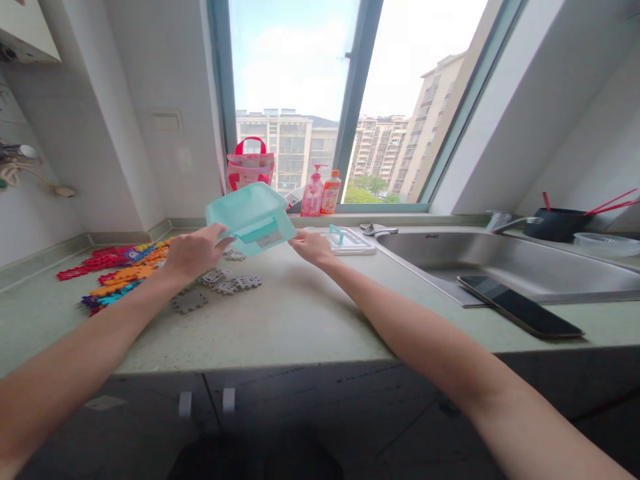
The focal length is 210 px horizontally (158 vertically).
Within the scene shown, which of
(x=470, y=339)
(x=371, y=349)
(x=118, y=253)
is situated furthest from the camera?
(x=118, y=253)

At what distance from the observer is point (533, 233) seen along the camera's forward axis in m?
0.927

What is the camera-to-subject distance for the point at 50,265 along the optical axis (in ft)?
1.150

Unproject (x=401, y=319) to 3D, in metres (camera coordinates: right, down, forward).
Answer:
(0.095, 0.130, 0.291)

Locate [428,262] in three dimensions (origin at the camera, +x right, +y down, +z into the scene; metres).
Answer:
(0.385, 0.111, 0.905)

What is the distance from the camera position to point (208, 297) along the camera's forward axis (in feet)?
1.136

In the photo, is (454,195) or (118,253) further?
(454,195)

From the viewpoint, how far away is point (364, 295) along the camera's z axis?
1.100 feet

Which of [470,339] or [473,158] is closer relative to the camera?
[470,339]

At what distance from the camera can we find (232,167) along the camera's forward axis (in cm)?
60.7

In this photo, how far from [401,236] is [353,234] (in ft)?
0.706

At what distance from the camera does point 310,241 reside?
456mm

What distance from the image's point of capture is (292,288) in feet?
1.374

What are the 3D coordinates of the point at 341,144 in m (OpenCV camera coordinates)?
(0.074, -0.479, 0.822)

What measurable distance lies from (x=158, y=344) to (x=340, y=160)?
2.953 ft

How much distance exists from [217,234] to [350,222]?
614 millimetres

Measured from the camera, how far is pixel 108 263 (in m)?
0.391

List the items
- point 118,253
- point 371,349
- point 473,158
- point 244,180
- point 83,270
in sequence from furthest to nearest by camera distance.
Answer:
point 473,158
point 244,180
point 118,253
point 83,270
point 371,349

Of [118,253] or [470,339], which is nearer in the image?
[470,339]

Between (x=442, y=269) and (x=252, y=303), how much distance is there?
2.628 ft

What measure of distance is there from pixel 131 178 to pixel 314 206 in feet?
2.021

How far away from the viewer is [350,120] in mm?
776

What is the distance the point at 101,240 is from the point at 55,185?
0.767 feet
